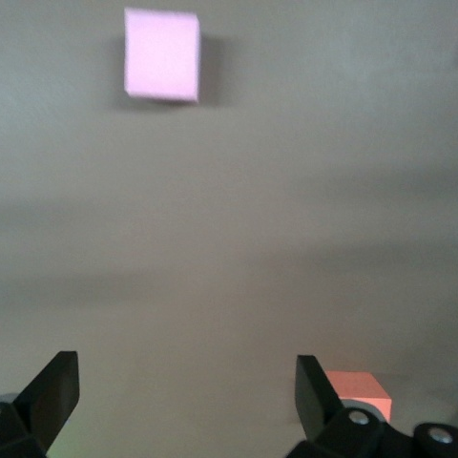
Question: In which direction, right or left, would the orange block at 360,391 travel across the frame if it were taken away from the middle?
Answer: Right

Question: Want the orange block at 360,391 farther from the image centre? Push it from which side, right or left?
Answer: Left

